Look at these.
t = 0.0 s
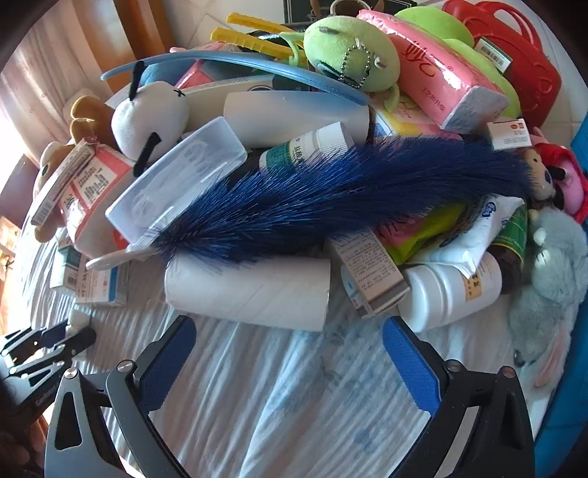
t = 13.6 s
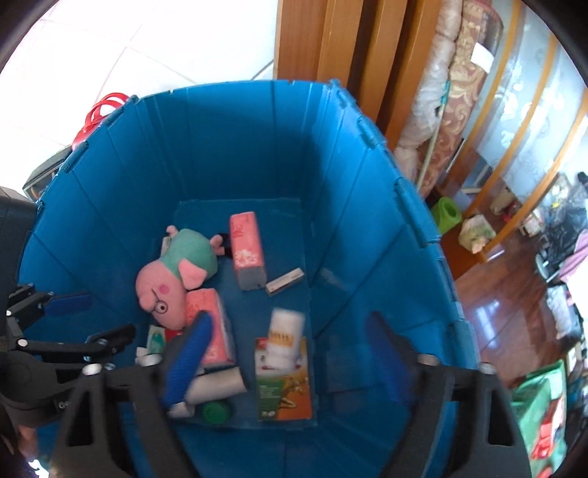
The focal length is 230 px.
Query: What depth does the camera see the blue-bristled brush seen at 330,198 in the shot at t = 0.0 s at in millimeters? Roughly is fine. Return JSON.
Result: {"estimate_mm": 107}
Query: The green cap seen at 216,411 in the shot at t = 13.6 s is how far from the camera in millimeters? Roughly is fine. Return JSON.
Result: {"estimate_mm": 258}
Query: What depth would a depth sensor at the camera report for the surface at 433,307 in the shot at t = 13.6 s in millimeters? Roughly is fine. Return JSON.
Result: {"estimate_mm": 116}
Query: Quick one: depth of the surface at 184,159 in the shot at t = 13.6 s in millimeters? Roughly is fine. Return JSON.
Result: {"estimate_mm": 434}
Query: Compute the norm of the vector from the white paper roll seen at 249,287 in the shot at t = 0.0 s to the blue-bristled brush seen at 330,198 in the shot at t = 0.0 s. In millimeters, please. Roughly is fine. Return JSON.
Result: {"estimate_mm": 64}
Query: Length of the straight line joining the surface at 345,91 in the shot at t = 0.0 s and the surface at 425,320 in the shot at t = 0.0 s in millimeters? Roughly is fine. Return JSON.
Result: {"estimate_mm": 141}
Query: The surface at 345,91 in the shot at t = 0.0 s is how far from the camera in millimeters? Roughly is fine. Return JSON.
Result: {"estimate_mm": 98}
